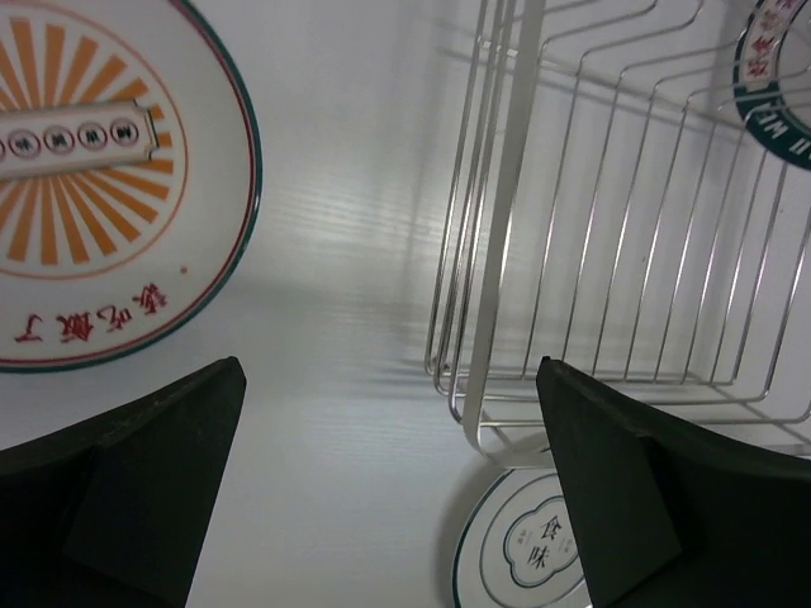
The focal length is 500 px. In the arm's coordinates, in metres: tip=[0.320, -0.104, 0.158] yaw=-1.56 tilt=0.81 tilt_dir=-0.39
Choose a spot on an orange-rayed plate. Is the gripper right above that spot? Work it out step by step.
Orange-rayed plate: at (100, 190)
Spot straight below the gripper: (299, 304)
Error right in the image ≈ -0.095 m
Error up in the image ≈ 0.063 m
Image right, in the arm's axes = (cos(yaw), sin(yaw)) = (cos(-1.56), sin(-1.56)) = (0.011, -1.000)
Image up, in the arm's axes = (-sin(yaw), cos(yaw)) = (1.000, 0.011)
Move = error right · image right + error up · image up = -0.095 · (0.011, -1.000) + 0.063 · (1.000, 0.011) = (0.062, 0.096) m
Goal = tip + move = (0.320, -0.104) + (0.062, 0.096) = (0.382, -0.008) m
Length of the move = √(0.062² + 0.096²) = 0.114 m
Lined up (within 0.02 m)? 0.114 ≥ 0.02, so no
